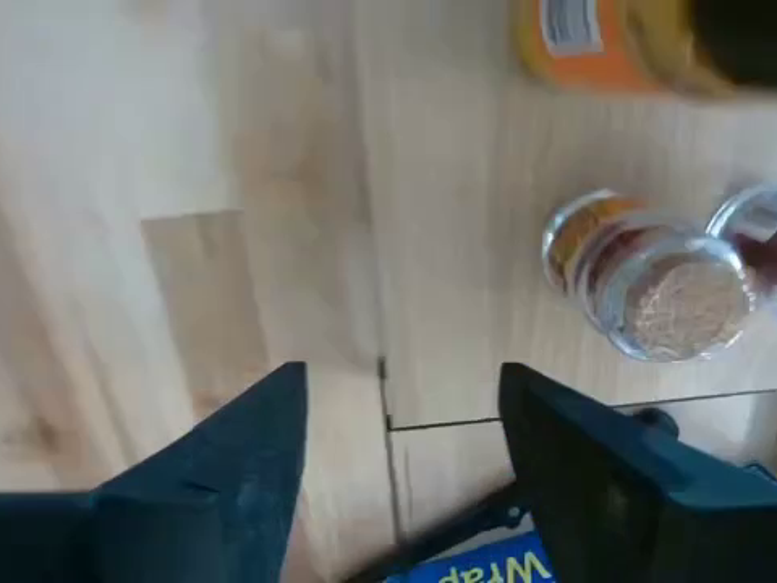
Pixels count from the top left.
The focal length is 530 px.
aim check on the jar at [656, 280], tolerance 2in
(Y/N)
N
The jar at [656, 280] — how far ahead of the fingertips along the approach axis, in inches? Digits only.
1.3
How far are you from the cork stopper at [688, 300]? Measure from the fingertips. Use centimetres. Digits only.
8.2
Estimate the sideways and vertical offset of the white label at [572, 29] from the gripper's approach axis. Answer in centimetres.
3.9 right and 7.1 up
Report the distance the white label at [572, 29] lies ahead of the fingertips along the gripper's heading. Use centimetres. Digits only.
3.9
